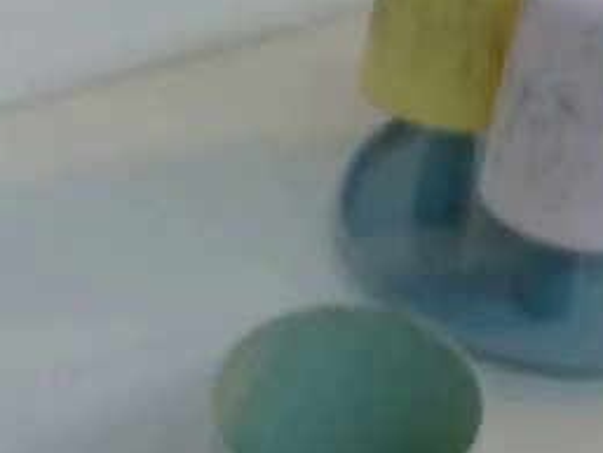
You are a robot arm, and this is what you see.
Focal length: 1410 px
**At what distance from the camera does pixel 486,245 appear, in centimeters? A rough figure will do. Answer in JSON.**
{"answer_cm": 55}

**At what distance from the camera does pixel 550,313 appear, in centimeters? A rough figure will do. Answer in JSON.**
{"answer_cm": 52}

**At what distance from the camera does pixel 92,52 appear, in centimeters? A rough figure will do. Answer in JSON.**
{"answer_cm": 65}

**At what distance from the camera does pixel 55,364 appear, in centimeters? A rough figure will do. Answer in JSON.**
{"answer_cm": 53}

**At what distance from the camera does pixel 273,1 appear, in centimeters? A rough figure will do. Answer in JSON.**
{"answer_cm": 67}

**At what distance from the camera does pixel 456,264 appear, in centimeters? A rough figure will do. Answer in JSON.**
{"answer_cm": 54}

